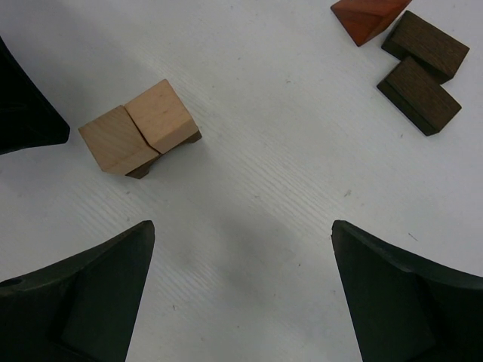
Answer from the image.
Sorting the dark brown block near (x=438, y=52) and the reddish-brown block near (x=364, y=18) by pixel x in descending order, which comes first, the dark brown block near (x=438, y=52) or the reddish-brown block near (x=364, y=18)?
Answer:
the dark brown block
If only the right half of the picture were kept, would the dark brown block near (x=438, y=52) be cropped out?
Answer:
no
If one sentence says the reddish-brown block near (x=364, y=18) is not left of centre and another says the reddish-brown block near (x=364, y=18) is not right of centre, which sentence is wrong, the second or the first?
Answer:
the second
